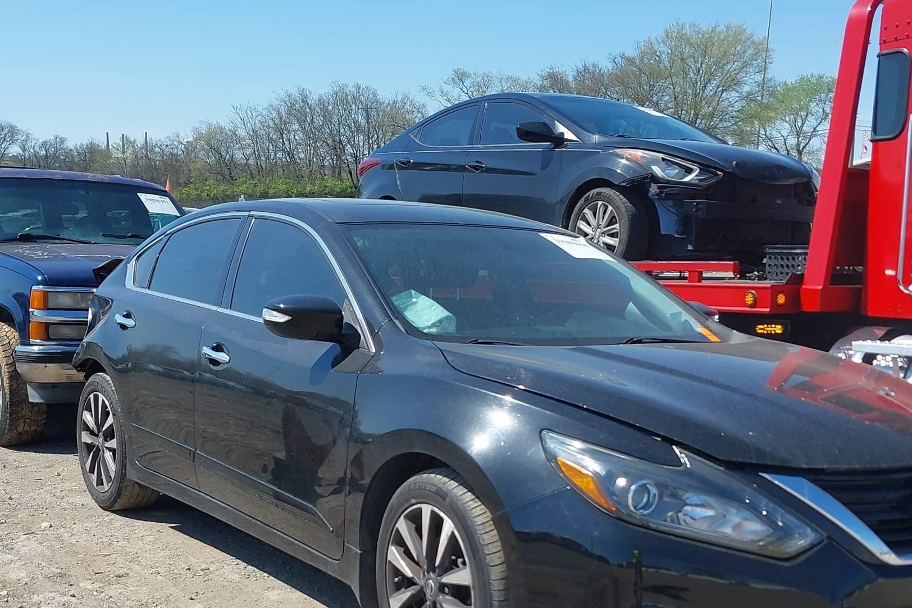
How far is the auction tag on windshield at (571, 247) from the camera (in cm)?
518.8
